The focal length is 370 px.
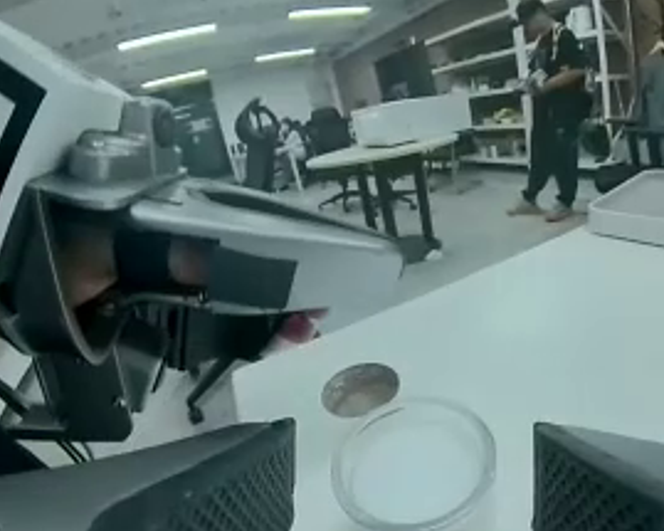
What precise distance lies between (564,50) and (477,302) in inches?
97.44

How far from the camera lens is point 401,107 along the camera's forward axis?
203.7 cm

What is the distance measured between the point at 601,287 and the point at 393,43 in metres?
6.25

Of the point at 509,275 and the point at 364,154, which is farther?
the point at 364,154

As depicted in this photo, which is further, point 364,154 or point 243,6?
point 243,6

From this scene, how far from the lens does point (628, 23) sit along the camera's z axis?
7.929 feet

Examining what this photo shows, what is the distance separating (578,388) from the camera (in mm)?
209

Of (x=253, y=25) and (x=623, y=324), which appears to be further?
(x=253, y=25)

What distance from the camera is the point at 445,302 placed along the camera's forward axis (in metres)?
0.36

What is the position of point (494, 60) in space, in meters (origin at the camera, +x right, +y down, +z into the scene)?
(1.837, -2.420, 3.720)

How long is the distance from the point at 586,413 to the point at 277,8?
596.1cm

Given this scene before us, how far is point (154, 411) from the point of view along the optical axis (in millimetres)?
1583

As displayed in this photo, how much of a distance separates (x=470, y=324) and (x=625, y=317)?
0.14 metres

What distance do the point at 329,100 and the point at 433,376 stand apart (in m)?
6.66

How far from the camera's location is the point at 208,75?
5.64 m

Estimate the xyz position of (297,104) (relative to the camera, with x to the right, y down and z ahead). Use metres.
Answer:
(-0.650, -2.726, 6.130)

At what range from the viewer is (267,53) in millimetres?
5592

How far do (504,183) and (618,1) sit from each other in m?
2.22

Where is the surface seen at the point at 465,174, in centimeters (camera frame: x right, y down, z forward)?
(167.1, -116.9, 443.4)

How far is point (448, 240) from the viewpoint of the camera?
100.56 inches

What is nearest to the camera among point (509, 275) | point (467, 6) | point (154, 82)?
point (509, 275)

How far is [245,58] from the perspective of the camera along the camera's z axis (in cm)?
555.9

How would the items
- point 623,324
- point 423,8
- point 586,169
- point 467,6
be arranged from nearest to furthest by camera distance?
point 623,324
point 586,169
point 467,6
point 423,8
